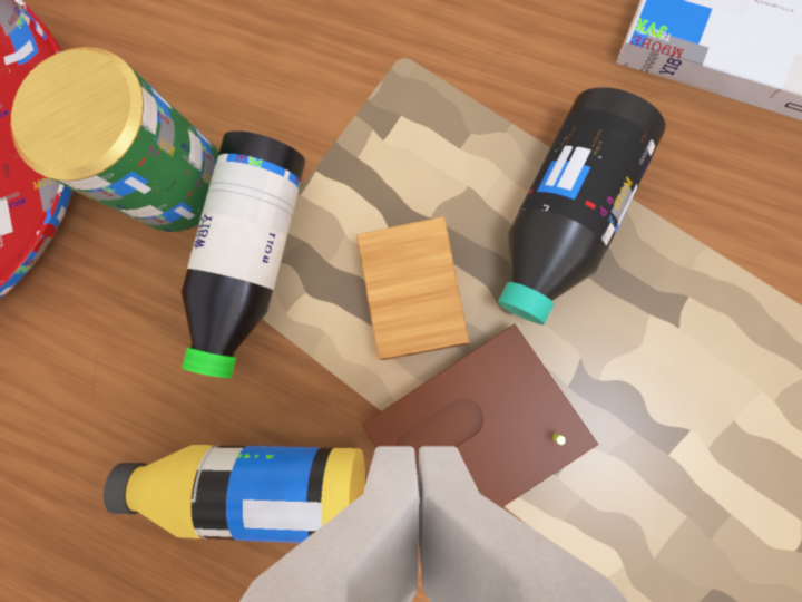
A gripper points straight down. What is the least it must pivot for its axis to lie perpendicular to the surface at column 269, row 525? 28 degrees.
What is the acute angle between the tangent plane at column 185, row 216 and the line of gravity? 0 degrees.
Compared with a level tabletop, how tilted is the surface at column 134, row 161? 90 degrees.
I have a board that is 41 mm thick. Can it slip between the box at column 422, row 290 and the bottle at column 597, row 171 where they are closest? No.
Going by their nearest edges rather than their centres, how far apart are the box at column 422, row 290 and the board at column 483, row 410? 5 mm.
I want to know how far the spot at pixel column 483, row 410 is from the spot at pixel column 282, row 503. 126 mm.
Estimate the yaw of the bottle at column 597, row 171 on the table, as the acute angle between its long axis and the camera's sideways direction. 63 degrees.
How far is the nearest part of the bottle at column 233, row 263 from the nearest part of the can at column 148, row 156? 5 mm.
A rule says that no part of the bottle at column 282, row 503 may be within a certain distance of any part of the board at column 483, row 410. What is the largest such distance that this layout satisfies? 8 mm.
